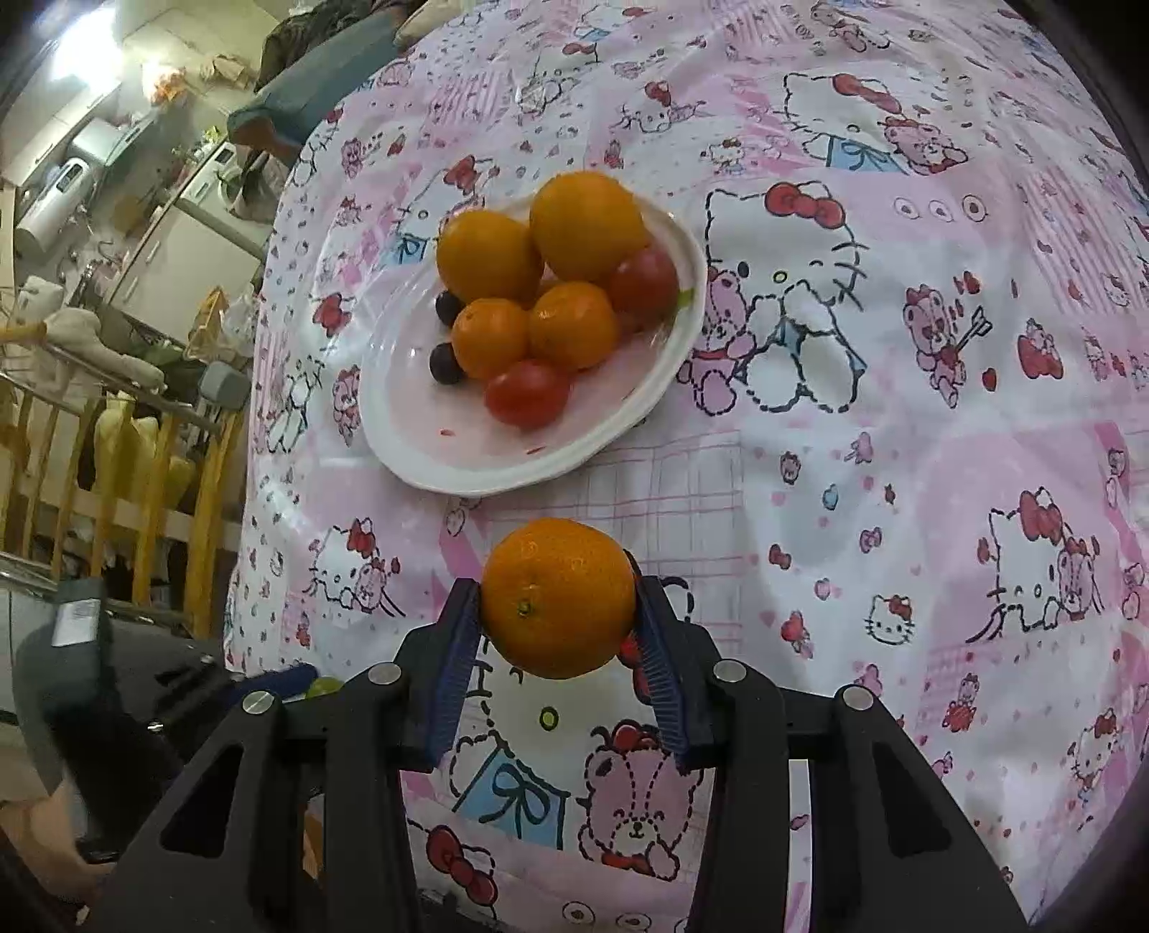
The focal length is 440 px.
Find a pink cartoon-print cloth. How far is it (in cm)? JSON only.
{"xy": [887, 477], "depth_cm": 12.7}
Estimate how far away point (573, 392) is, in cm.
20.4
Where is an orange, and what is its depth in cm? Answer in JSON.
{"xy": [556, 594], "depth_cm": 10.8}
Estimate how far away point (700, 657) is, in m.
0.082
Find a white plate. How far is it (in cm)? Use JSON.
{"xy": [436, 435], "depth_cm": 22.7}
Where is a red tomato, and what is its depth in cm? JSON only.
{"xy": [528, 396], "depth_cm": 19.0}
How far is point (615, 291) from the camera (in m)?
0.184
